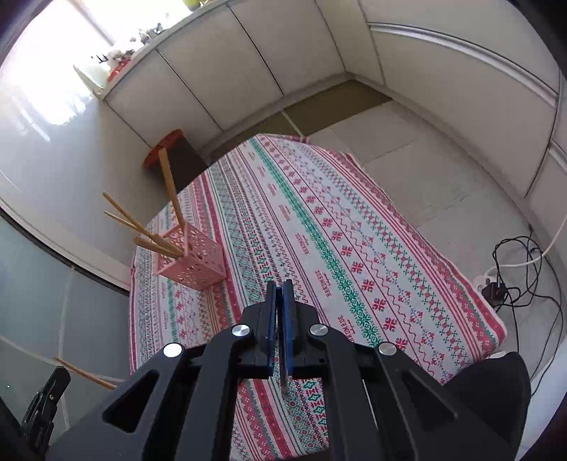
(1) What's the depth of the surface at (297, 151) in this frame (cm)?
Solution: 44.9
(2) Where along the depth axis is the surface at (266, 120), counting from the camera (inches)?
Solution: 45.2
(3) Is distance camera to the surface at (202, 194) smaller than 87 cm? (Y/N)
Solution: Y.
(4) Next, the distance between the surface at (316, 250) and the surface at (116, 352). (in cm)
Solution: 53.6
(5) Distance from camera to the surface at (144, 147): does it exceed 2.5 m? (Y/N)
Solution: N.
